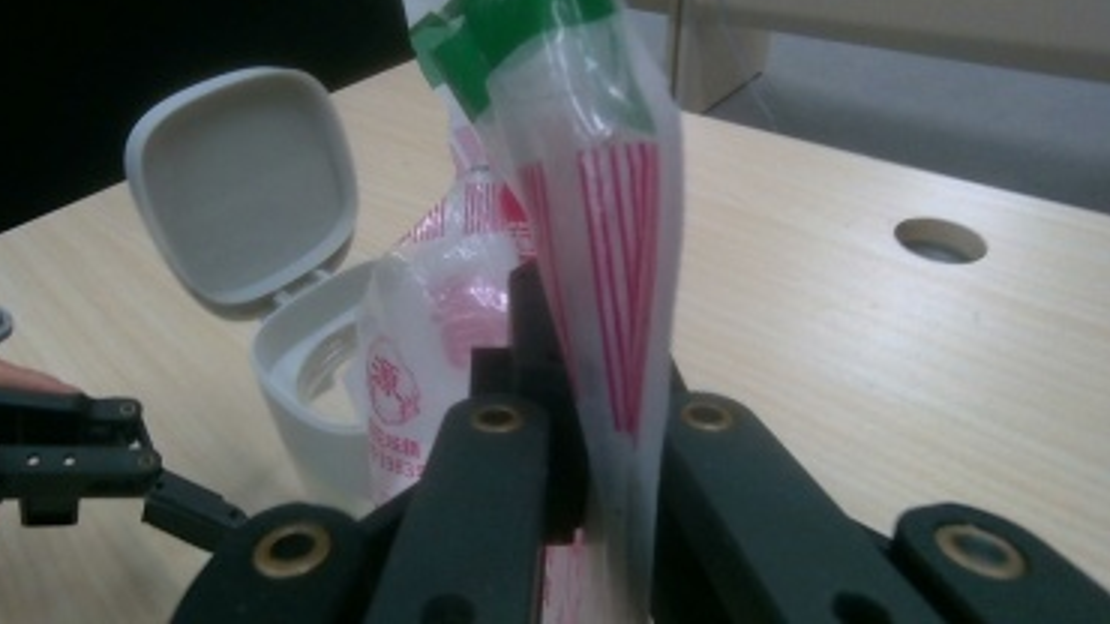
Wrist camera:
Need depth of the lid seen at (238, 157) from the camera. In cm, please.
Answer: About 21.5 centimetres.
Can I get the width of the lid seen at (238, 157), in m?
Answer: Approximately 0.076 metres.
